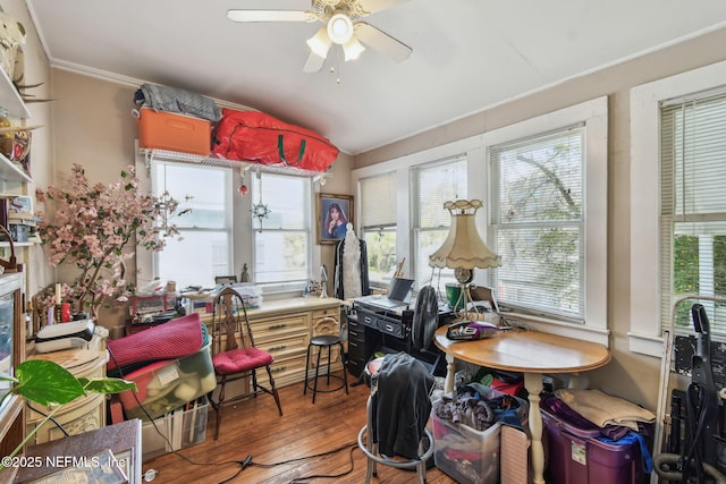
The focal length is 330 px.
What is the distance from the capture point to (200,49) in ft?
7.94

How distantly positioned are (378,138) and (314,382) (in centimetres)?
268

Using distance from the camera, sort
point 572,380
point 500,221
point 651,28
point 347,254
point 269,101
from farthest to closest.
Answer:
point 347,254
point 269,101
point 500,221
point 572,380
point 651,28

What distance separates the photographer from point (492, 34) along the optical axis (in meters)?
2.09

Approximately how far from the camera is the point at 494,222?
2.74 meters

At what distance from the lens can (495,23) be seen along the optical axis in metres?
2.01

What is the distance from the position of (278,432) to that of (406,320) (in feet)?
4.27

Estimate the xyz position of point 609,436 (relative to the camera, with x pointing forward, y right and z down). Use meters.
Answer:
(1.69, 1.28, 1.01)

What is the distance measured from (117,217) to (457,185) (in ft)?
9.18

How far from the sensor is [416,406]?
1549mm

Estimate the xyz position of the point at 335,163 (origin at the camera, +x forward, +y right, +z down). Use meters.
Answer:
(4.13, -0.35, -0.99)

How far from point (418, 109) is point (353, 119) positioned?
721 millimetres

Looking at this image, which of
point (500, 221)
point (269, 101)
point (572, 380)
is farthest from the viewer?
point (269, 101)

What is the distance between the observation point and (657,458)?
1651 millimetres

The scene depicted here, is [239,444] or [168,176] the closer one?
[239,444]

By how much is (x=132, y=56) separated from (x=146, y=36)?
0.30 meters

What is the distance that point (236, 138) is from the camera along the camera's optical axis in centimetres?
305

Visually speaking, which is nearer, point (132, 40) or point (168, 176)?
point (132, 40)

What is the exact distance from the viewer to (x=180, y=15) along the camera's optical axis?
2.10 m

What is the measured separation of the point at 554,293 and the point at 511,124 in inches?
53.1

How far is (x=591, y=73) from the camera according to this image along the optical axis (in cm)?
217

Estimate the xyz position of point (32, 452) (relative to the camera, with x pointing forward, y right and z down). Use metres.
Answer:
(1.07, -1.09, 0.69)
